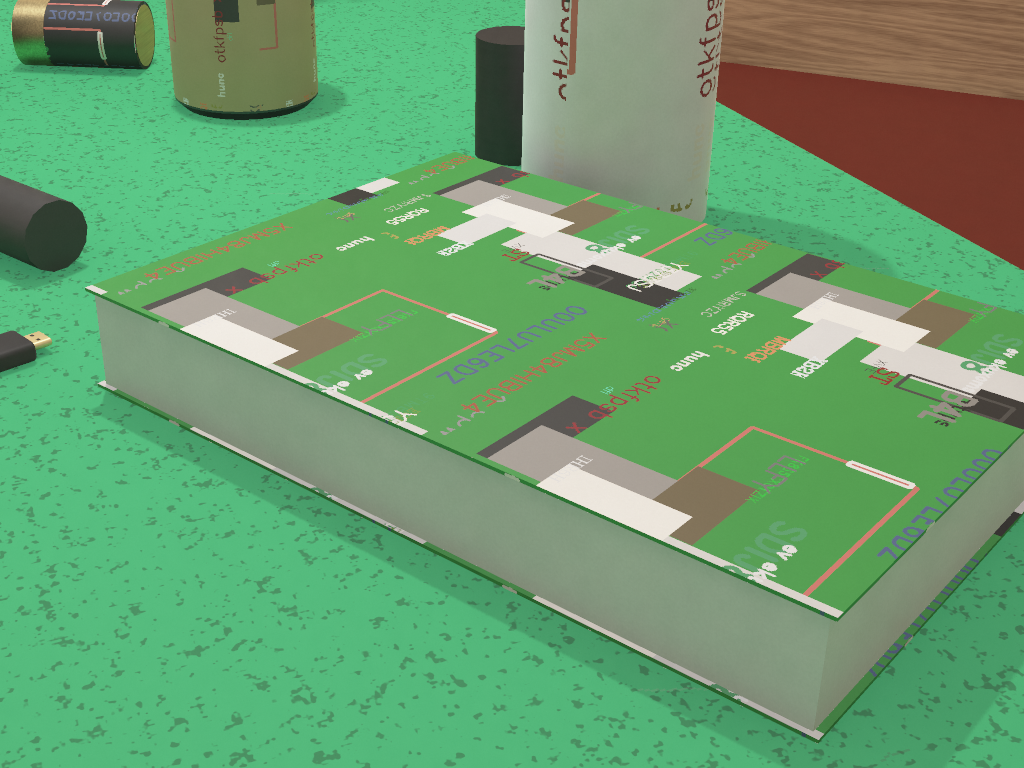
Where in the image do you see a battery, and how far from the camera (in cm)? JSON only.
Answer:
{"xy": [84, 33], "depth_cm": 68.5}

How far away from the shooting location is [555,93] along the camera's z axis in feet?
1.59

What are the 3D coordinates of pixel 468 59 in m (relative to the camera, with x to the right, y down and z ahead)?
(-0.023, -0.169, 0.734)

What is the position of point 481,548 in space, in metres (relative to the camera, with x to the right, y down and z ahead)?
(-0.007, 0.038, 0.330)

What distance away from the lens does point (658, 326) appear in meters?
0.38

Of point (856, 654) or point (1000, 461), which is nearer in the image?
point (856, 654)

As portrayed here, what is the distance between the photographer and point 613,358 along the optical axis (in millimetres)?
363

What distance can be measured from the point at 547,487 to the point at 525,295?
101 millimetres

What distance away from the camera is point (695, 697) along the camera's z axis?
0.968ft

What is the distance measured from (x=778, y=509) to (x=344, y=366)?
117 millimetres

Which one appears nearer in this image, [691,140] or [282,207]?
[691,140]

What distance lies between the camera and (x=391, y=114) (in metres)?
0.65

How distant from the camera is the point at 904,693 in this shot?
29.7cm

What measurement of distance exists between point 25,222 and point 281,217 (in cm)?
9.0

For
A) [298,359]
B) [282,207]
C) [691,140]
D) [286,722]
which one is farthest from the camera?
[282,207]

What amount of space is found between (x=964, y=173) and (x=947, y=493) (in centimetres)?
277.1

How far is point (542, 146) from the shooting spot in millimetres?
498

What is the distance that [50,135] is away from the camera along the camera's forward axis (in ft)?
2.01
